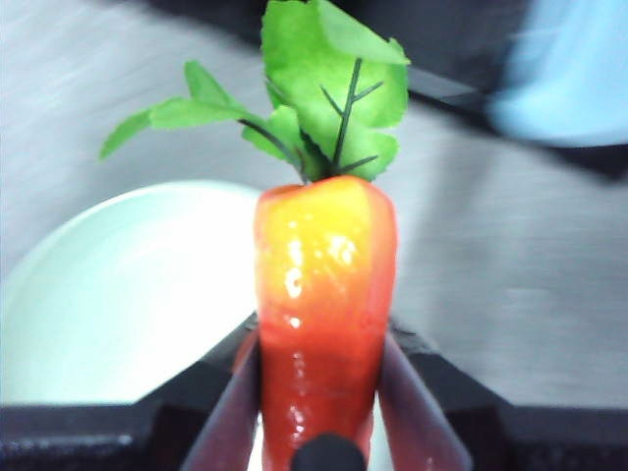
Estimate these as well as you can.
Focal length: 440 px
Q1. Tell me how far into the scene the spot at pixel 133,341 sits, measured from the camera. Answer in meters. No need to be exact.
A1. 0.24 m

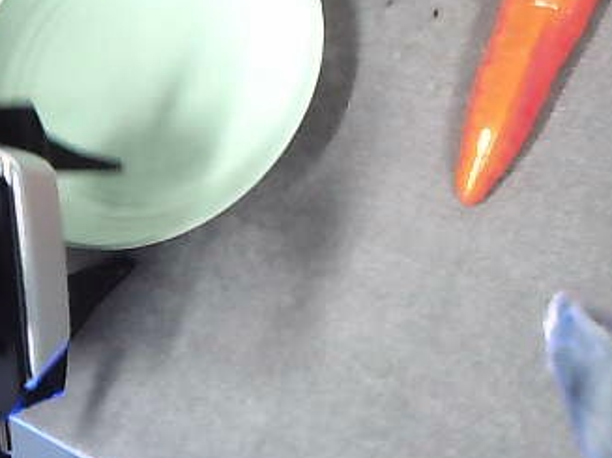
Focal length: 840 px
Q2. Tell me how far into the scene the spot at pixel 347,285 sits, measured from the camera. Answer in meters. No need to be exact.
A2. 0.38 m

